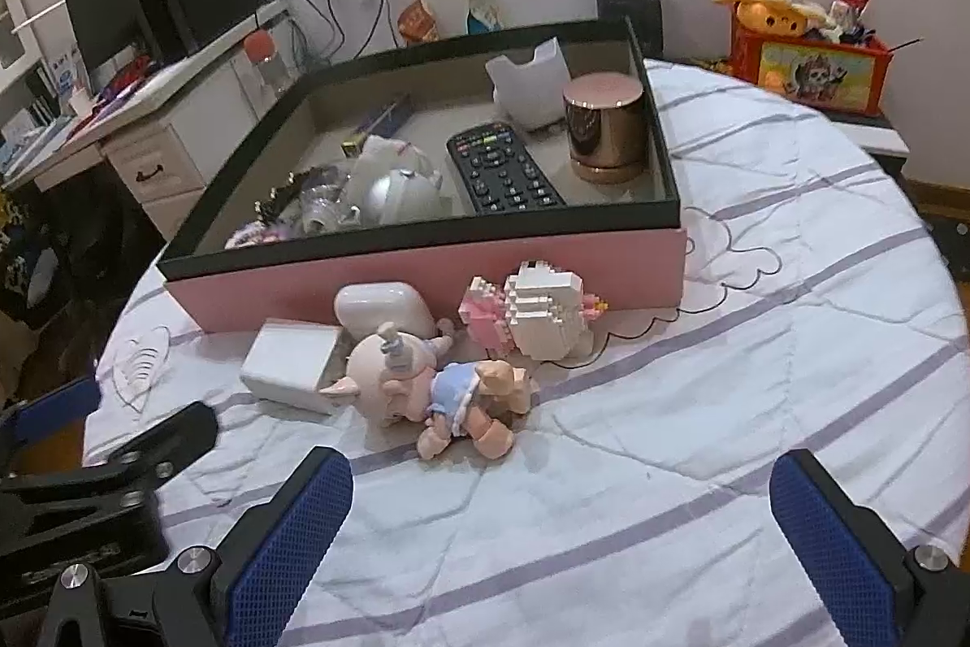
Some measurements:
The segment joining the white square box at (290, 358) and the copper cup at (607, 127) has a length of 19.8 cm.
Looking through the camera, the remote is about 27.5 cm away.
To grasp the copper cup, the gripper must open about 4.5 cm.
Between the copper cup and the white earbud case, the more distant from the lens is the copper cup.
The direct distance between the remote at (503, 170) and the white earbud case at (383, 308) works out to 11.4 cm.
